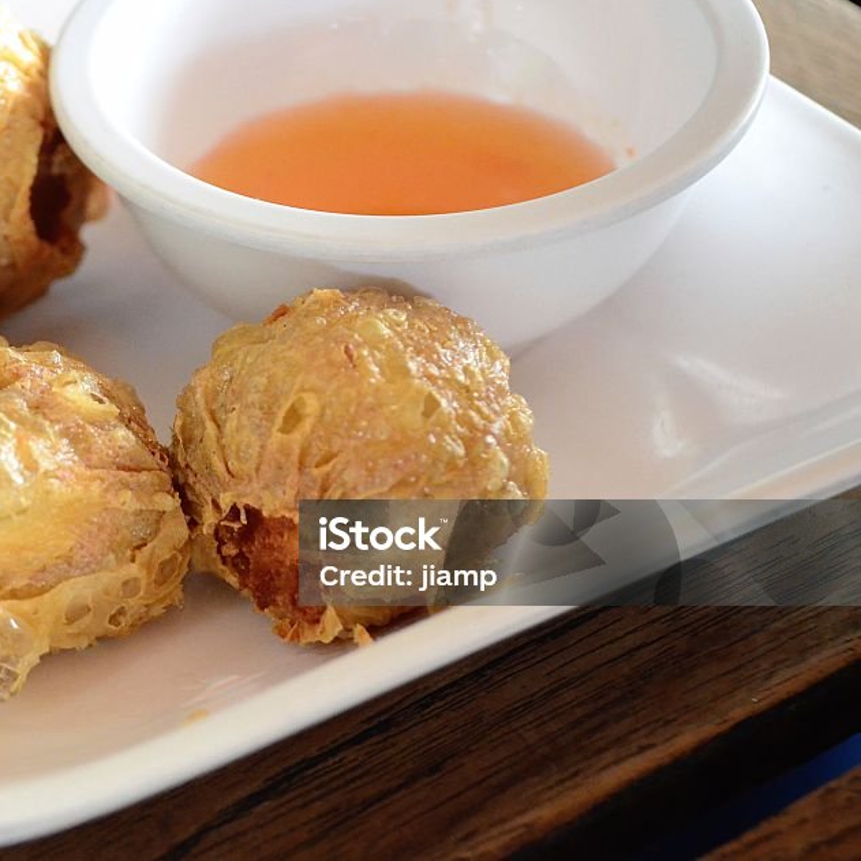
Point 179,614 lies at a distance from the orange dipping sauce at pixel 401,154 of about 7.3 cm.
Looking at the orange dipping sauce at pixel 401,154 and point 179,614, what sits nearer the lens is point 179,614.
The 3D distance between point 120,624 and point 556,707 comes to 4.5 cm.
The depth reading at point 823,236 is 26.4 cm.
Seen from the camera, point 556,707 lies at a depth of 22.5 cm.
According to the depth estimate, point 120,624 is 23.0 cm from the camera.
